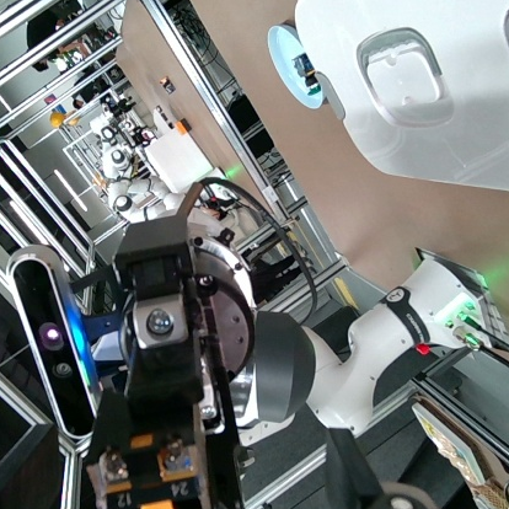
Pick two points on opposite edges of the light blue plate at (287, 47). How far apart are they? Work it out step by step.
Real span ≈ 18.1 cm
Edge pixels: (276, 26), (310, 107)
Apparent span = √((310 - 276)² + (107 - 26)²) = 88 px
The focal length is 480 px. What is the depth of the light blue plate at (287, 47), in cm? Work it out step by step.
Depth = focal length × real span / apparent span = 480 × 18.1 / 88 = 98.7 cm
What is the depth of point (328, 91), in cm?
58.5
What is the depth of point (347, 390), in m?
0.868
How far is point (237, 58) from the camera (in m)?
1.322
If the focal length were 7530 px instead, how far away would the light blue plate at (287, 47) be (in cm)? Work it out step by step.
Depth = focal length × real span / apparent span = 7530 × 18.1 / 88 = 1548.8 cm
